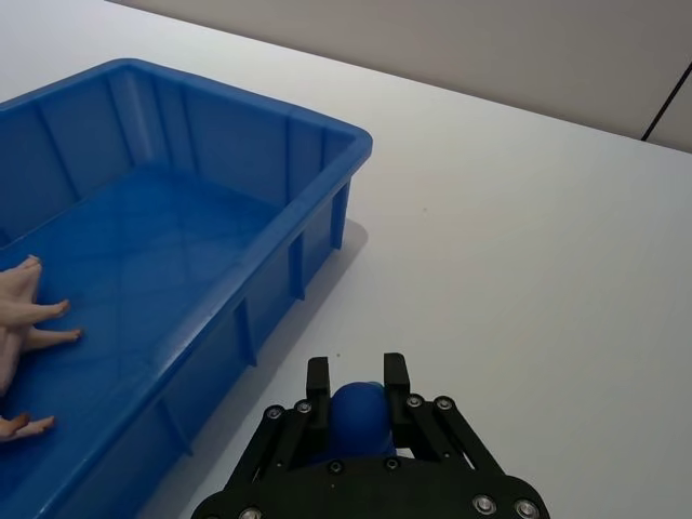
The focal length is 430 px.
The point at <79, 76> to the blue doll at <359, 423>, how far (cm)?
25.3 cm.
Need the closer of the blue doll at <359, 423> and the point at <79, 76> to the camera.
The blue doll at <359, 423>.
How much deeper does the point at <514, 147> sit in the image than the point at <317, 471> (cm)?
27.2 cm.
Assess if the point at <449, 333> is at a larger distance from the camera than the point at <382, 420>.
Yes.
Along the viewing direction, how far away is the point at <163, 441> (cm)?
15.2 cm.
